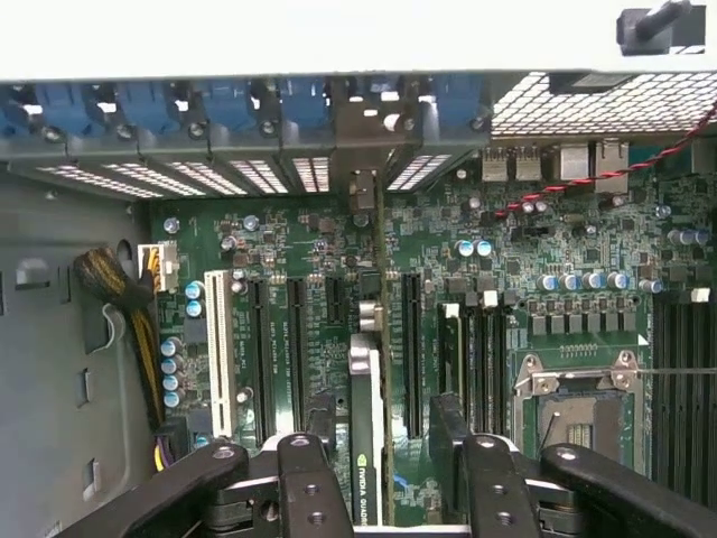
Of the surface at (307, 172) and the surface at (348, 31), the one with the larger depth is the surface at (307, 172).
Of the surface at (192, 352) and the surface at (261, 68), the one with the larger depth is the surface at (192, 352).
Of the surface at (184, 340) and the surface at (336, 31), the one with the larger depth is the surface at (184, 340).
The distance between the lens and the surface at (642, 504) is 0.079 m.
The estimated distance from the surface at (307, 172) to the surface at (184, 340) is 0.122 m.
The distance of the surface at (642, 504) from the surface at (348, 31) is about 0.105 m.
